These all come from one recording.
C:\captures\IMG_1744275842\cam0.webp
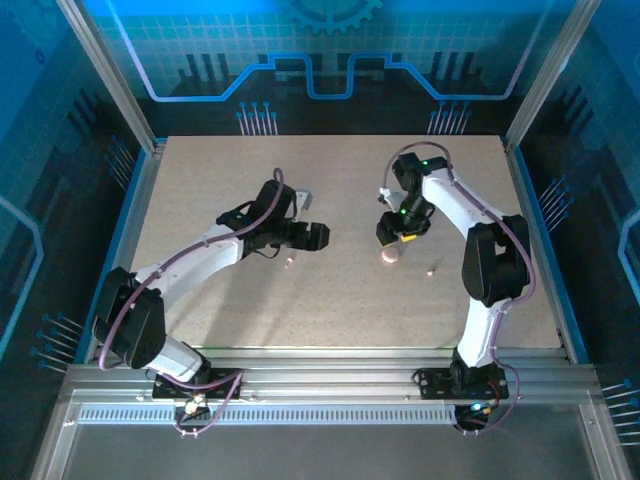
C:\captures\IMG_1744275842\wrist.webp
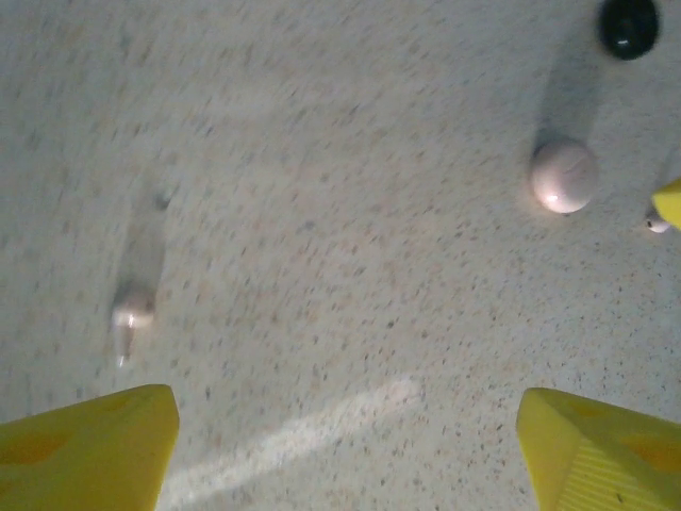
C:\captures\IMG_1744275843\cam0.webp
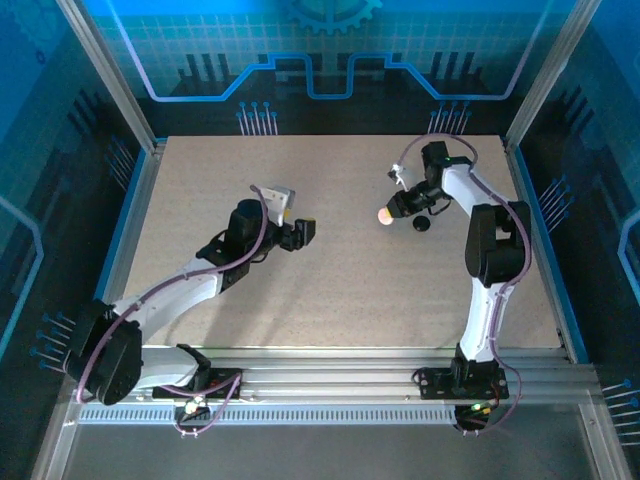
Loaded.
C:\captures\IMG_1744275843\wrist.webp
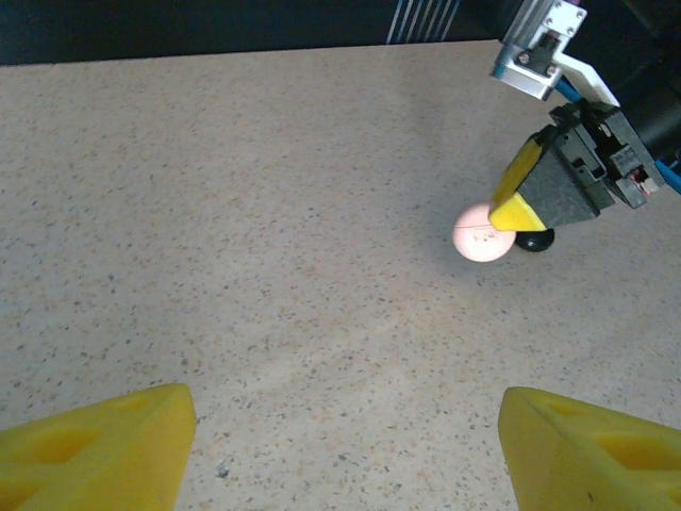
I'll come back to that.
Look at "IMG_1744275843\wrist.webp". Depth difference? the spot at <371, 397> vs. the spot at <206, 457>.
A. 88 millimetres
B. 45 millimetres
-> B. 45 millimetres
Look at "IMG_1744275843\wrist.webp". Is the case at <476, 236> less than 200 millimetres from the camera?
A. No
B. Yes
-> A. No
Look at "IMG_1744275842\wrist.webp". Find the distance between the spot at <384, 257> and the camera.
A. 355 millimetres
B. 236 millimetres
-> B. 236 millimetres
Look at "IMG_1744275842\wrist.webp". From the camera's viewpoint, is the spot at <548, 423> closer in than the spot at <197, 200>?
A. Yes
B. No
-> A. Yes
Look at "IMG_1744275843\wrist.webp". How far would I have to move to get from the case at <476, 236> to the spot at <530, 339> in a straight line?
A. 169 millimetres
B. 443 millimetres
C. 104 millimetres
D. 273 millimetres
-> C. 104 millimetres
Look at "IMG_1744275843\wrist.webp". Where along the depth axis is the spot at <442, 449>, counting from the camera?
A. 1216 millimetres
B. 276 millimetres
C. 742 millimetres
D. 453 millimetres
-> B. 276 millimetres
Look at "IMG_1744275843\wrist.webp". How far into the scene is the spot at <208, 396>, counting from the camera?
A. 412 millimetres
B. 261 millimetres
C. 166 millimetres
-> B. 261 millimetres
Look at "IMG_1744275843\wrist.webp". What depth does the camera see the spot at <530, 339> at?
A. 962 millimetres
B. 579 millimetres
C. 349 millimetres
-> C. 349 millimetres
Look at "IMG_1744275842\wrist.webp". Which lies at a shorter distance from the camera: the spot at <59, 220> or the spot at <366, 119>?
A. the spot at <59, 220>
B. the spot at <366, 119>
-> A. the spot at <59, 220>
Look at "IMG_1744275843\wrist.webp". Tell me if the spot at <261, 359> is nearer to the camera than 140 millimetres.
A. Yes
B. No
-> B. No
